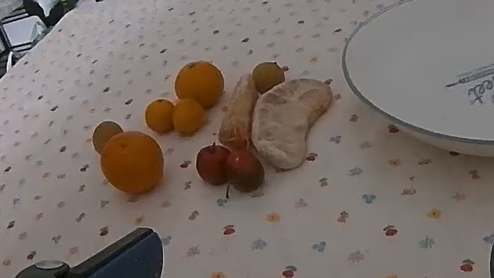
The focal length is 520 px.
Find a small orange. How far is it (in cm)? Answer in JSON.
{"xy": [131, 161], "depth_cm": 31.3}
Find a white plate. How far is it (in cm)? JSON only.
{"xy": [486, 71], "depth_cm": 36.6}
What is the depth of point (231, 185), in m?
0.32
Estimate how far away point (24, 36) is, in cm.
201.0
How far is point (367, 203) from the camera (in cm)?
28.8
